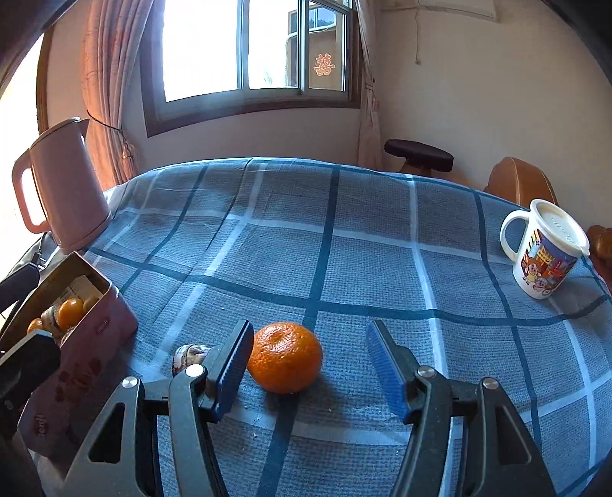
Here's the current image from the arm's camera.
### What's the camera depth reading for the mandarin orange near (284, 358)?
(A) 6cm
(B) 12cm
(B) 12cm

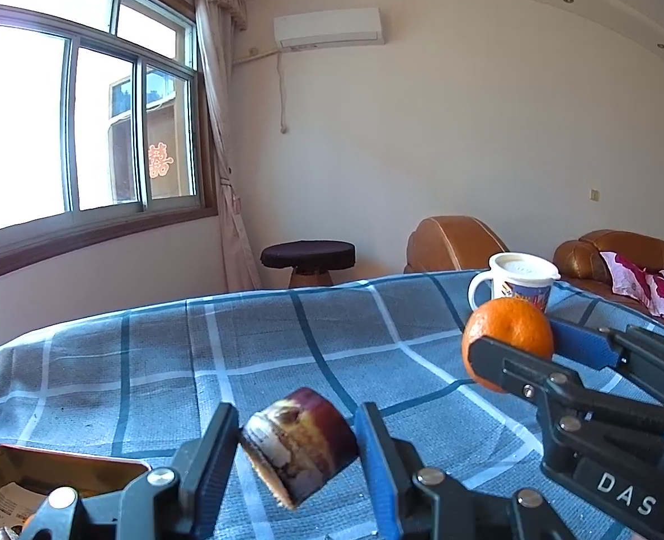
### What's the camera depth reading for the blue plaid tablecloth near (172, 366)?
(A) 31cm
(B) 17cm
(A) 31cm

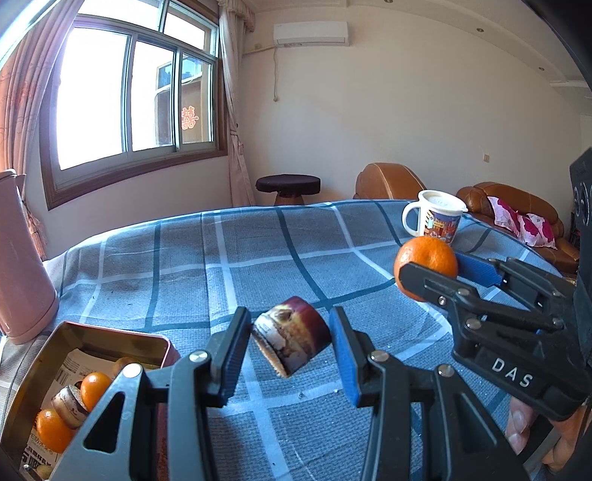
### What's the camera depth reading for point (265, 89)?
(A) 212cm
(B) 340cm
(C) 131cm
(A) 212cm

